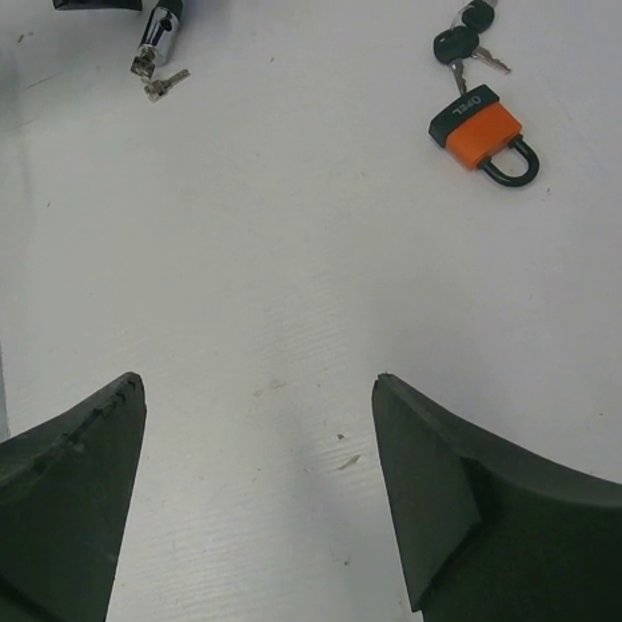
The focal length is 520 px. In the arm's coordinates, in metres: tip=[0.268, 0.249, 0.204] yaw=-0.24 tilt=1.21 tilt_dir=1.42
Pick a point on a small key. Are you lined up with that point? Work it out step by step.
Small key: at (158, 87)
Where the gripper would land if it went straight down: (333, 444)
Offset right in the image ≈ -0.136 m
Offset up in the image ≈ 0.299 m
Image right, in the arm's axes = (cos(yaw), sin(yaw)) = (cos(-0.24), sin(-0.24)) = (0.971, -0.238)
Image up, in the arm's axes = (-sin(yaw), cos(yaw)) = (0.238, 0.971)
Move = offset right × image right + offset up × image up = -0.136 × (0.971, -0.238) + 0.299 × (0.238, 0.971) = (-0.061, 0.323) m
Goal = tip + move = (0.268, 0.249) + (-0.061, 0.323) = (0.207, 0.572) m
Distance to move = √((-0.061)² + 0.323²) = 0.329 m
Lined up (within 0.02 m)? 0.329 ≥ 0.02, so no
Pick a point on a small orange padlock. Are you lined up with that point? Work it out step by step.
Small orange padlock: at (474, 127)
Where the gripper would land if it went straight down: (333, 444)
Offset right in the image ≈ 0.103 m
Offset up in the image ≈ 0.198 m
Image right, in the arm's axes = (cos(yaw), sin(yaw)) = (cos(-0.24), sin(-0.24)) = (0.971, -0.238)
Image up, in the arm's axes = (-sin(yaw), cos(yaw)) = (0.238, 0.971)
Move = offset right × image right + offset up × image up = 0.103 × (0.971, -0.238) + 0.198 × (0.238, 0.971) = (0.147, 0.168) m
Goal = tip + move = (0.268, 0.249) + (0.147, 0.168) = (0.415, 0.417) m
Distance to move = √(0.147² + 0.168²) = 0.223 m
Lined up (within 0.02 m)? 0.223 ≥ 0.02, so no
